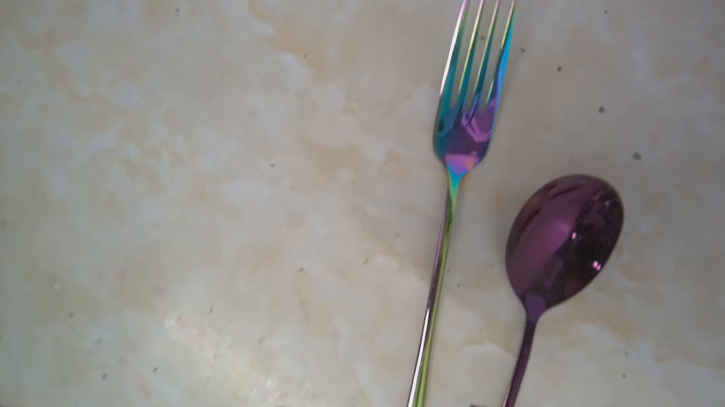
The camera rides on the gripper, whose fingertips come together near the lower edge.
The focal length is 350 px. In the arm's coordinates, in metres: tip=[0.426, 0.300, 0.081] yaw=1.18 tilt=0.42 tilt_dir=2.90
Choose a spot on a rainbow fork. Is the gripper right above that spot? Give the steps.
Rainbow fork: pixel (455, 187)
Going straight down, the gripper lands at: (397, 320)
Offset right in the image ≈ 0.024 m
Offset up in the image ≈ 0.054 m
Image right, in the arm's axes = (cos(yaw), sin(yaw)) = (cos(1.18), sin(1.18)) = (0.381, 0.925)
Image up, in the arm's axes = (-sin(yaw), cos(yaw)) = (-0.925, 0.381)
Move = offset right · image right + offset up · image up = 0.024 · (0.381, 0.925) + 0.054 · (-0.925, 0.381) = (-0.041, 0.043) m
Target = tip + move = (0.426, 0.300) + (-0.041, 0.043) = (0.385, 0.343) m
Distance to move = √((-0.041)² + 0.043²) = 0.059 m
Lined up (within 0.02 m)? 0.059 ≥ 0.02, so no
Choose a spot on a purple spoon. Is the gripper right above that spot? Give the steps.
Purple spoon: pixel (562, 240)
Going straight down, the gripper lands at: (397, 320)
Offset right in the image ≈ 0.062 m
Offset up in the image ≈ 0.036 m
Image right, in the arm's axes = (cos(yaw), sin(yaw)) = (cos(1.18), sin(1.18)) = (0.381, 0.925)
Image up, in the arm's axes = (-sin(yaw), cos(yaw)) = (-0.925, 0.381)
Move = offset right · image right + offset up · image up = 0.062 · (0.381, 0.925) + 0.036 · (-0.925, 0.381) = (-0.010, 0.071) m
Target = tip + move = (0.426, 0.300) + (-0.010, 0.071) = (0.416, 0.371) m
Distance to move = √((-0.010)² + 0.071²) = 0.072 m
Lined up (within 0.02 m)? 0.072 ≥ 0.02, so no
